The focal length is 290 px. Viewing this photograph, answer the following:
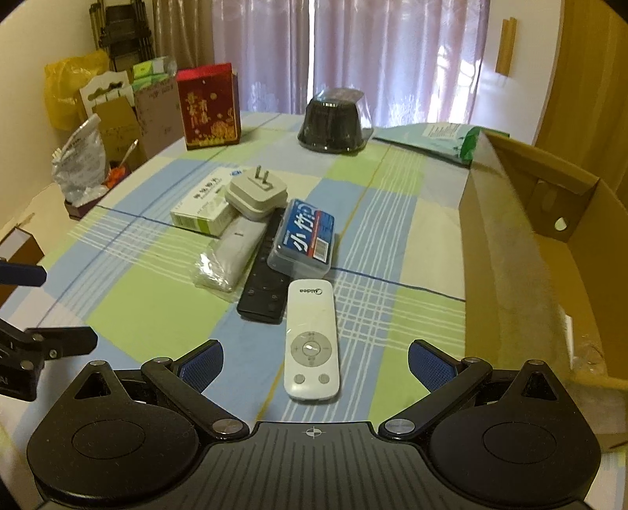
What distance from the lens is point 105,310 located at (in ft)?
0.833

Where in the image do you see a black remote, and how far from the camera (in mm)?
(265, 290), 265 mm

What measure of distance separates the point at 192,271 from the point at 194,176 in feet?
0.730

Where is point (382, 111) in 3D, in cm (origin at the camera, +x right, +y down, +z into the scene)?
(35.0, -80.8, 129.6)

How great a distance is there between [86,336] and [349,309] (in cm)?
21.5

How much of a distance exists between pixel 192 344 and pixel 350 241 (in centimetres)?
20.1

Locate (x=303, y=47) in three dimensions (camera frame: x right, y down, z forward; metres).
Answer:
(-0.044, -1.106, 1.140)

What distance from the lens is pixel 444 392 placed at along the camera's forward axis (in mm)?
69

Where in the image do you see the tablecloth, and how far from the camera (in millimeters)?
[165,306], 263 millimeters

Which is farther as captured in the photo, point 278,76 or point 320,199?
point 278,76

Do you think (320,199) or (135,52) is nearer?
(320,199)

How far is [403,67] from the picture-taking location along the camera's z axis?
1.094 m

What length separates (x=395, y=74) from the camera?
1.137 meters

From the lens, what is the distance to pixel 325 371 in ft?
0.682

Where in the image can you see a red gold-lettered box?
(208, 106)

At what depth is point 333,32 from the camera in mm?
1065

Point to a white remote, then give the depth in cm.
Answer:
(312, 345), 22.3 cm

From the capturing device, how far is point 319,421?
195 millimetres

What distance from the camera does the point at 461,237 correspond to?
34.2 centimetres

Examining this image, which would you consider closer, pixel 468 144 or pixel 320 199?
pixel 320 199

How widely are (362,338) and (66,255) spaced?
40.8 centimetres
